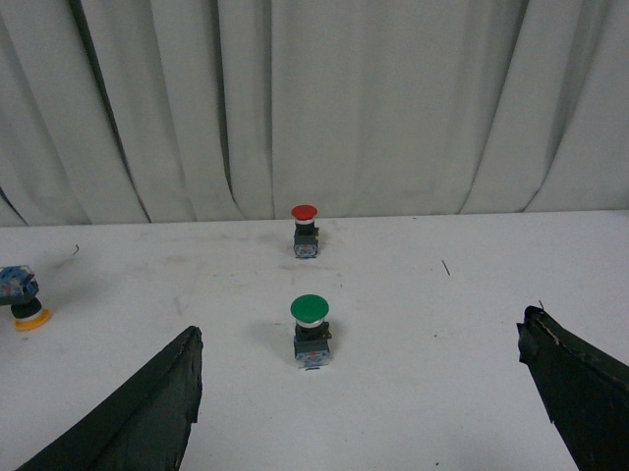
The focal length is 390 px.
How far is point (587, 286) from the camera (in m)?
0.527
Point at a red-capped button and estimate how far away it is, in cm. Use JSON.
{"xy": [305, 211], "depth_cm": 57.5}
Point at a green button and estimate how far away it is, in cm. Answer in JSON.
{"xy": [309, 308], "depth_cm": 39.2}
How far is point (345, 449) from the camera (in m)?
0.344
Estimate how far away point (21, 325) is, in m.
0.485
